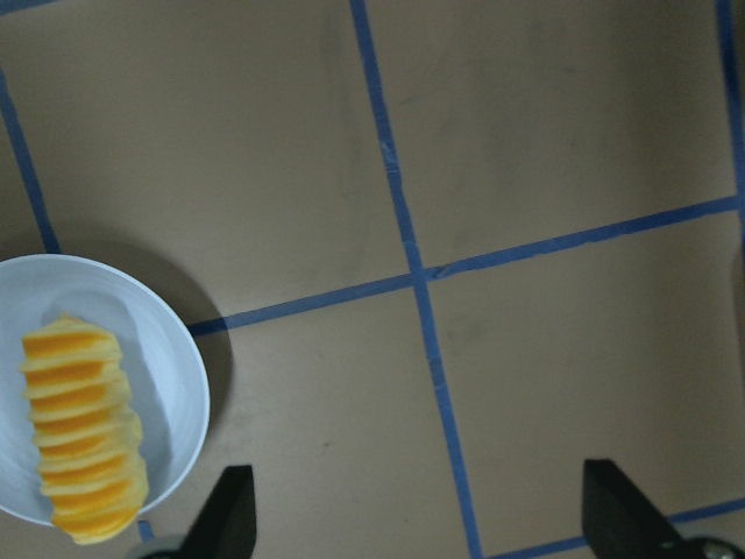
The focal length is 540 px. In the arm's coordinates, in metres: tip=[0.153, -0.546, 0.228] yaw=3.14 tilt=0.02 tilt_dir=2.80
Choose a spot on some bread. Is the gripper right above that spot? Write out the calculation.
Bread: pixel (82, 425)
Where the gripper would land: (386, 322)
Error right in the image ≈ -0.199 m
Error up in the image ≈ -0.053 m
Image right, in the arm's axes = (cos(yaw), sin(yaw)) = (cos(3.14), sin(3.14)) = (-1.000, 0.002)
Image up, in the arm's axes = (-sin(yaw), cos(yaw)) = (-0.002, -1.000)
Move = error right × image right + error up × image up = -0.199 × (-1.000, 0.002) + (-0.053) × (-0.002, -1.000) = (0.199, 0.053) m
New position = tip + move = (0.153, -0.546) + (0.199, 0.053) = (0.352, -0.493) m
Distance to move = √(0.199² + 0.053²) = 0.206 m
Lined up (within 0.02 m)? 0.206 ≥ 0.02, so no
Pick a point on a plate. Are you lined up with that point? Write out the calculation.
Plate: pixel (169, 349)
Where the gripper would land: (386, 322)
Error right in the image ≈ -0.156 m
Error up in the image ≈ -0.016 m
Image right, in the arm's axes = (cos(yaw), sin(yaw)) = (cos(3.14), sin(3.14)) = (-1.000, 0.002)
Image up, in the arm's axes = (-sin(yaw), cos(yaw)) = (-0.002, -1.000)
Move = error right × image right + error up × image up = -0.156 × (-1.000, 0.002) + (-0.016) × (-0.002, -1.000) = (0.156, 0.016) m
New position = tip + move = (0.153, -0.546) + (0.156, 0.016) = (0.309, -0.530) m
Distance to move = √(0.156² + 0.016²) = 0.157 m
Lined up (within 0.02 m)? 0.157 ≥ 0.02, so no
